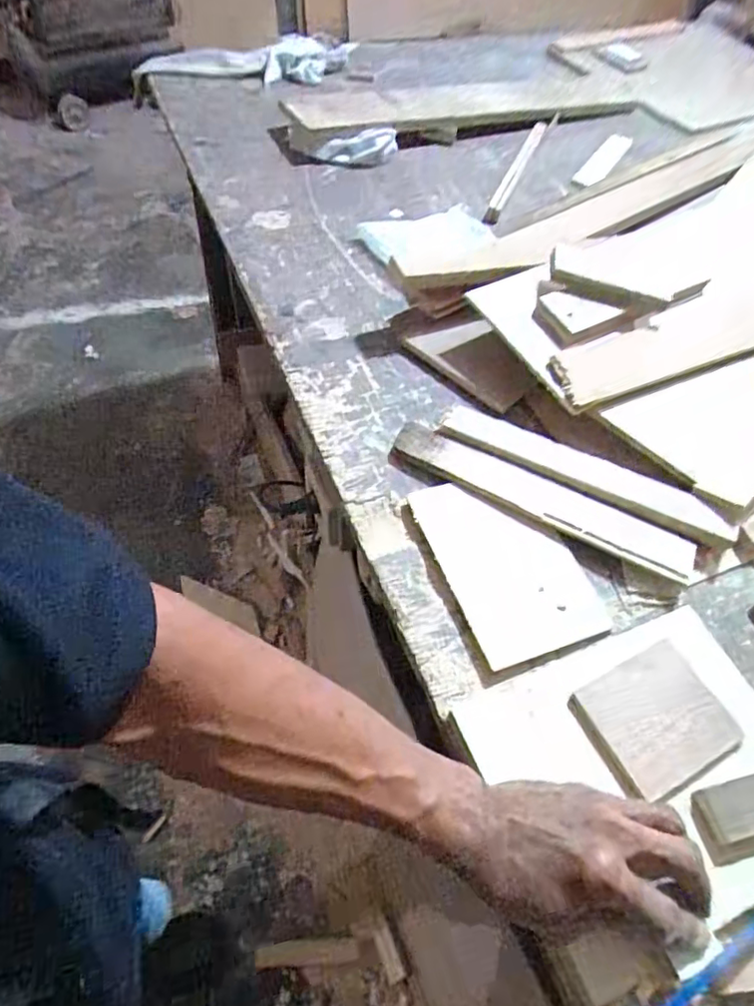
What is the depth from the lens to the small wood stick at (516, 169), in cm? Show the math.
Edges: (557, 113), (489, 226)
True size parallel to the image plane ≈ 18.5 cm
Size in pixels = √((557 - 489)² + (226 - 113)²) = 132 px
Focal length ≈ 600 px
Distance from the camera = focal length × true size / size in pixels = 600 × 18.5 / 132 = 84.1 cm
